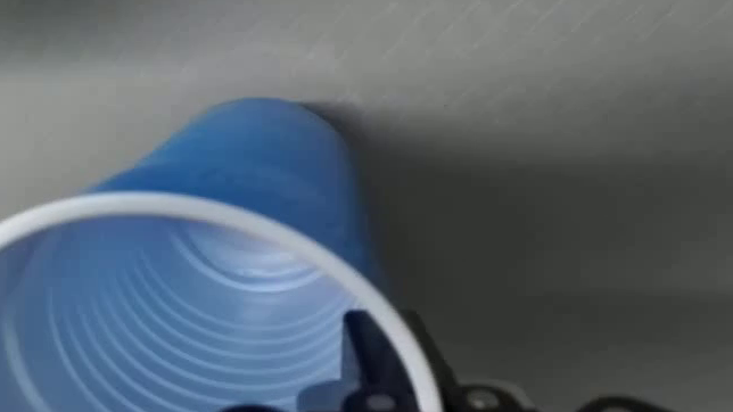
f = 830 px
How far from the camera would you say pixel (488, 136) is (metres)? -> Around 0.255 metres.
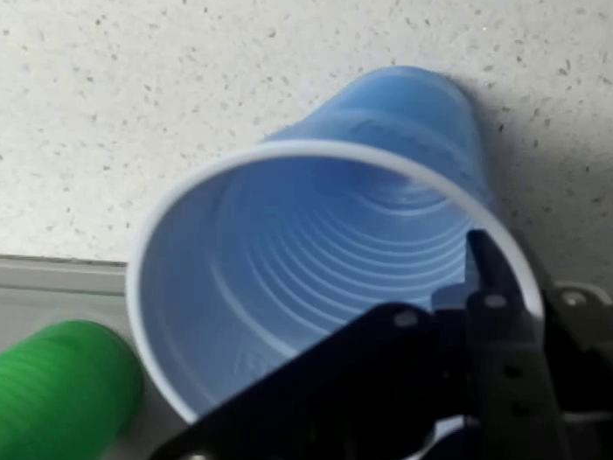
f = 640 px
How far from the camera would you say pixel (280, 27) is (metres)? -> Around 0.242 metres.
